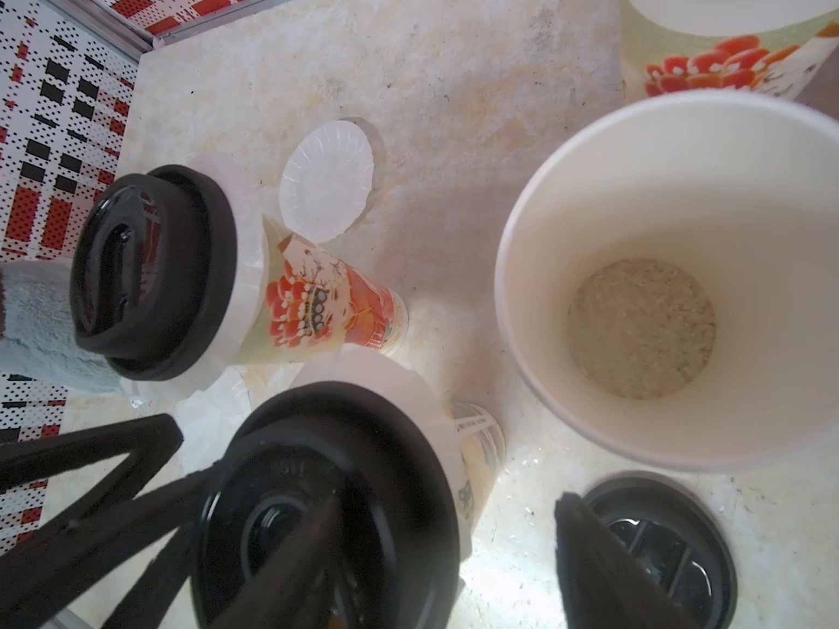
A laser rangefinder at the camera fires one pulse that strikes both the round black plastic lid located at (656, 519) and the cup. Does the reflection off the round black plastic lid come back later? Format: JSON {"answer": "yes"}
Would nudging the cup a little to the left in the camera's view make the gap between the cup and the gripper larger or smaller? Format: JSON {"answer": "smaller"}
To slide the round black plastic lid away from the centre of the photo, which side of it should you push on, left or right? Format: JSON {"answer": "left"}
